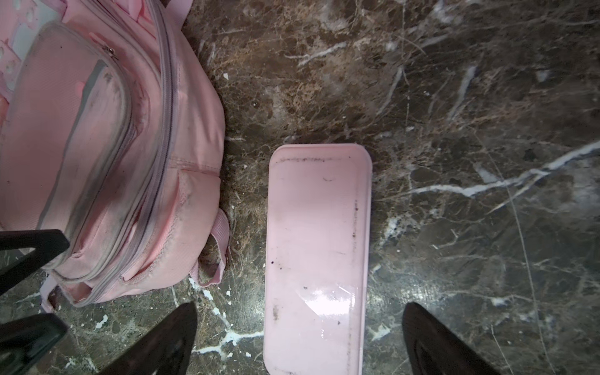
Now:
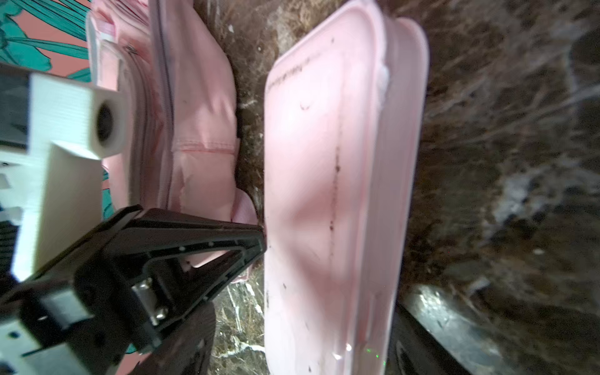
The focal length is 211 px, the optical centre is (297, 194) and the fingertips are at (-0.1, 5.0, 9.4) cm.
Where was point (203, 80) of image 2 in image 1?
[203, 113]
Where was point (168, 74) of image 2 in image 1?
[172, 99]
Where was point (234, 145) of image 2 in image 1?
[219, 169]
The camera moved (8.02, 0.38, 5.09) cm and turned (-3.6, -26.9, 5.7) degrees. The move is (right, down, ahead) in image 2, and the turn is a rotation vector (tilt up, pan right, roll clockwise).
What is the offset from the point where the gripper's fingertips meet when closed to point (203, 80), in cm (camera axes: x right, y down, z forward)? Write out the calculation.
In image 1: (203, 113)
Lens distortion: small
Corrected for the turn = (203, 113) rotated by (3.6, 26.9, -5.7) degrees = (299, 110)
Shift in x = 299 − 203 = 96 px
Pixels from centre = 299 − 297 = 2 px
Depth = (focal length × move right − pixels from centre × move ahead) / shift = (211 × 8.02 − 2 × 5.09) / 96 = (1692.22 − 10.18) / 96 = 1682.04 / 96 = 17.5 cm
Right of the camera ≈ -7.8 cm
Down from the camera ≈ -8.9 cm
From the fingertips = (right, down, depth) − fingertips = (-7.8, -8.9, 17.5) − (-0.1, 5.0, 9.4) = (-7.7, -13.9, 8.1) cm
Would closing now pinch that exact spot? no
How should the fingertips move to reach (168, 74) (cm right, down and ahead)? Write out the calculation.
In image 1: (172, 99)
Lens distortion: small
Corrected for the turn = (172, 99) rotated by (3.6, 26.9, -5.7) degrees = (274, 105)
Shift in x = 274 − 168 = 106 px
Pixels from centre = 274 − 297 = -23 px
Depth = (focal length × move right − pixels from centre × move ahead) / shift = (211 × 8.02 − (-23) × 5.09) / 106 = (1692.22 − (-117.07)) / 106 = 1809.29 / 106 = 17.1 cm
Right of the camera ≈ -10.5 cm
Down from the camera ≈ -9.2 cm
From the fingertips = (right, down, depth) − fingertips = (-10.5, -9.2, 17.1) − (-0.1, 5.0, 9.4) = (-10.4, -14.2, 7.7) cm
Would closing now pinch that exact spot? no
